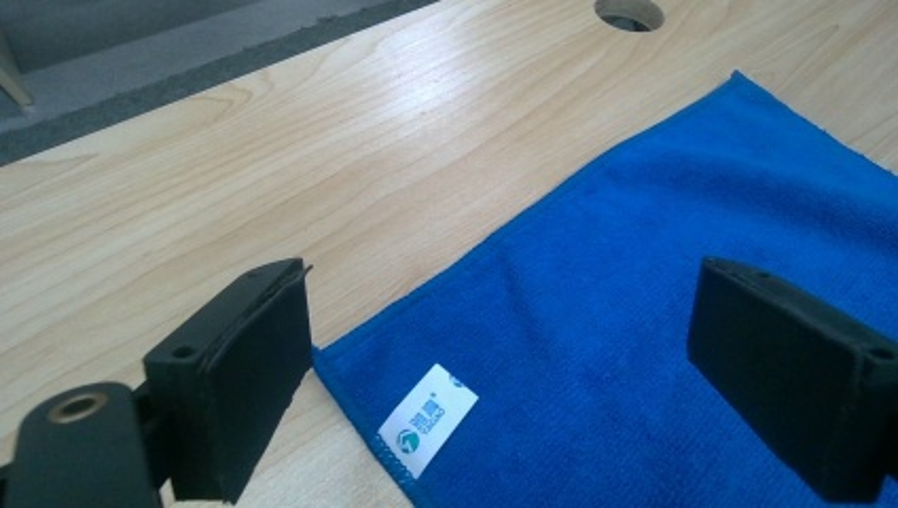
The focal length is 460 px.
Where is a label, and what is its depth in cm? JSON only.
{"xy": [422, 422], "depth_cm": 16.3}
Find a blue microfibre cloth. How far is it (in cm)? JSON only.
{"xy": [600, 426], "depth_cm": 16.6}
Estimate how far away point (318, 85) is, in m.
0.263
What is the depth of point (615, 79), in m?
0.279
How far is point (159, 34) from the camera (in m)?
1.222
